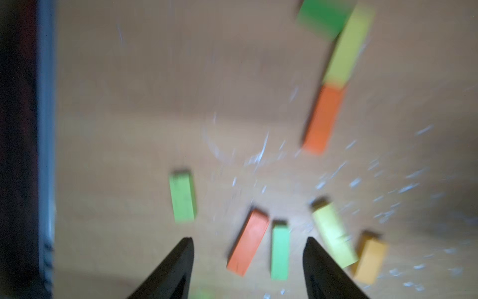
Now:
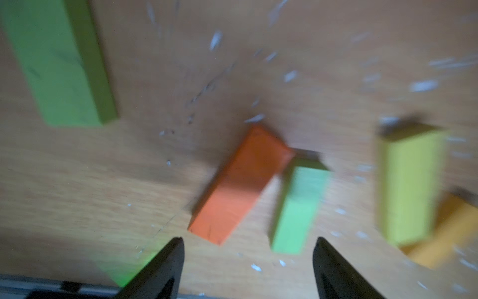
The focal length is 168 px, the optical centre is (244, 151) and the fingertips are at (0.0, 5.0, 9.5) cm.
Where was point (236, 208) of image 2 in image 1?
[249, 251]
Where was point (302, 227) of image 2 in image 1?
[285, 261]
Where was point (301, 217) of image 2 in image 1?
[282, 255]
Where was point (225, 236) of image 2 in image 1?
[245, 269]
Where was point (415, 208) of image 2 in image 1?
[339, 244]
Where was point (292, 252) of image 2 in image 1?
[282, 279]
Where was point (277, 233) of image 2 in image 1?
[272, 266]
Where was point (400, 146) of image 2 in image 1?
[314, 213]
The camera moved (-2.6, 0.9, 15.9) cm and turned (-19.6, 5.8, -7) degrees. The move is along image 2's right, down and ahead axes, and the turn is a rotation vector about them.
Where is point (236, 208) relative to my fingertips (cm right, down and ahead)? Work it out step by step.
Match in image 1: (249, 251)
Lens distortion: small, but non-square pixels can throw off triangulation
Depth ≈ 11.5 cm
Right of the camera ≈ -0.6 cm
Down from the camera ≈ 3.7 cm
Offset = (right, down, depth) - fingertips = (-0.6, 3.7, 11.5) - (0.0, 5.0, 9.5) = (-0.6, -1.3, 2.0) cm
Is that point where the fingertips would close? no
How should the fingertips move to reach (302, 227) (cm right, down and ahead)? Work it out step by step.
Match in image 1: (285, 261)
Lens distortion: small
Without the rotation = (285, 261) rotated by (19.6, -5.8, 7) degrees = (254, 193)
Shift in x = 254 - 302 = -48 px
Pixels from centre = 254 - 244 = 10 px
Depth = (focal length * move right - pixels from centre * move ahead) / shift = (168 * (-2.6) - 10 * 15.9) / (-48) = (-436.8 - 159) / (-48) = -595.8 / (-48) = 12.4 cm
Right of the camera ≈ 4.3 cm
Down from the camera ≈ 5.3 cm
Offset = (right, down, depth) - fingertips = (4.3, 5.3, 12.4) - (0.0, 5.0, 9.5) = (4.3, 0.3, 2.9) cm
Is that point where the fingertips would close? no
